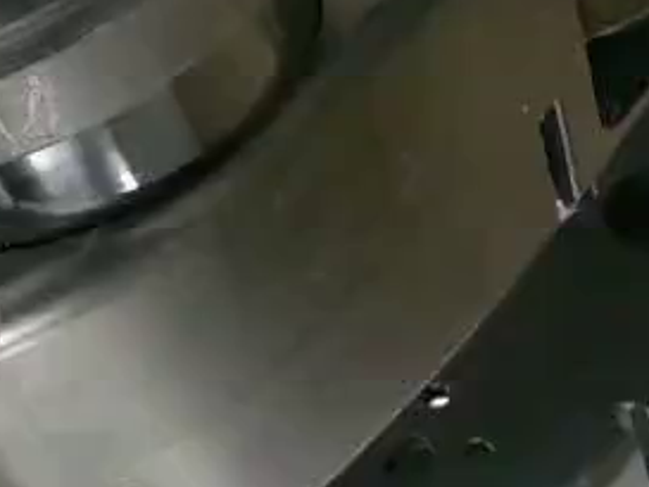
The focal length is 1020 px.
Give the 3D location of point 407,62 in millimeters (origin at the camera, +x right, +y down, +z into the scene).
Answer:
(17, -39, 226)

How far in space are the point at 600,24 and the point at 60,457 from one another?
0.579ft

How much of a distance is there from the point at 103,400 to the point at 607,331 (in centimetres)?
22.1

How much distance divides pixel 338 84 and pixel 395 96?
1.6 cm

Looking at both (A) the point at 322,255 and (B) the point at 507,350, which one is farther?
(B) the point at 507,350

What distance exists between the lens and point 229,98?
200mm

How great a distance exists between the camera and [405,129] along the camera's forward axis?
0.762 feet

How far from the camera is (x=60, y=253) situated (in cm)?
19.6

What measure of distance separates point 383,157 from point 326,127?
0.066ft

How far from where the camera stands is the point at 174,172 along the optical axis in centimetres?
19.8

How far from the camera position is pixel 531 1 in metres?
0.26

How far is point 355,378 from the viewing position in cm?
24.7

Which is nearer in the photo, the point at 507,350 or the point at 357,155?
the point at 357,155

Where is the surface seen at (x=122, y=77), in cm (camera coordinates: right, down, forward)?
(-3.6, -3.0, 17.8)

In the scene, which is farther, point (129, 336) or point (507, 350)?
point (507, 350)

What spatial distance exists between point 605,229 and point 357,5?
21.8cm

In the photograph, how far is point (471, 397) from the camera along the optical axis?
0.37 metres

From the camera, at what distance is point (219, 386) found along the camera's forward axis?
220 mm

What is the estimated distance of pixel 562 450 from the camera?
0.35 m

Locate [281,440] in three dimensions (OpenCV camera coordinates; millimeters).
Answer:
(-11, 44, 238)

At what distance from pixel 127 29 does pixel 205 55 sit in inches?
0.79
